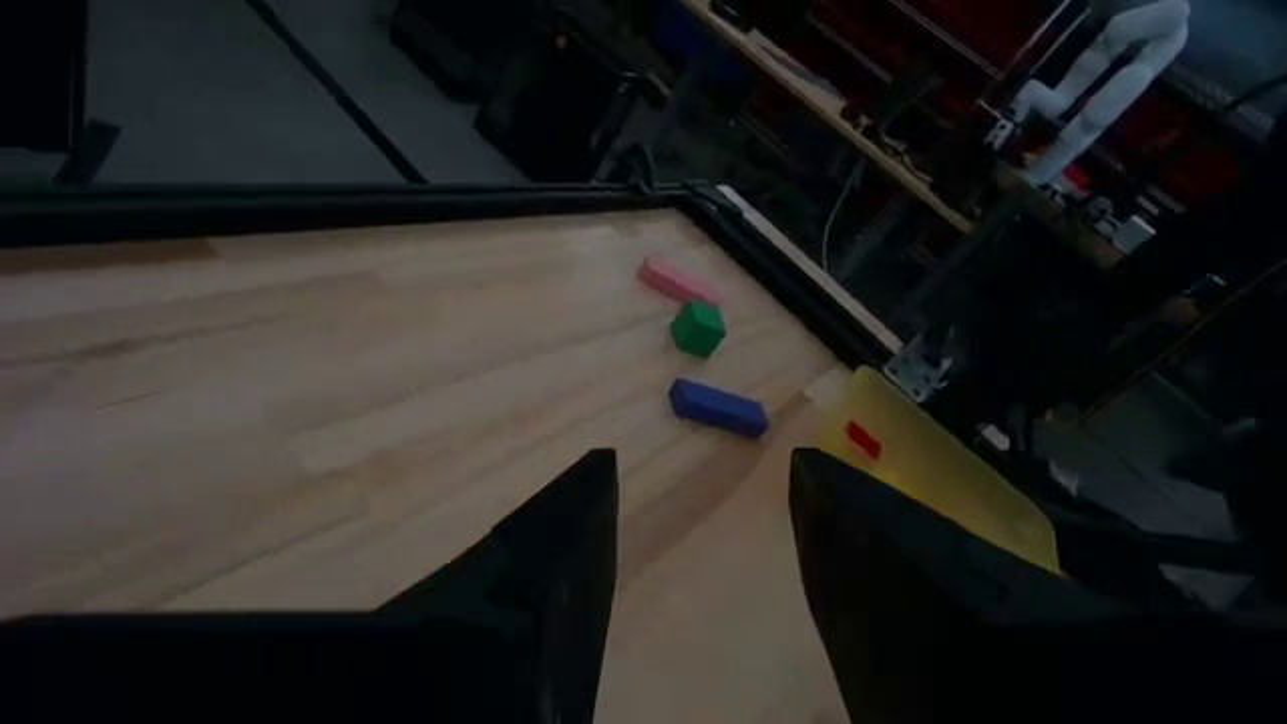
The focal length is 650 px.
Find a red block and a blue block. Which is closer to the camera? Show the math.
Red block: at (664, 274), depth ≈ 56.6 cm
Blue block: at (708, 405), depth ≈ 45.4 cm
Comparison: 45.4 < 56.6
Answer: blue block
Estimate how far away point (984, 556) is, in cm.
6.8
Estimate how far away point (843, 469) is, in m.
0.096
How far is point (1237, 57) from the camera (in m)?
2.838
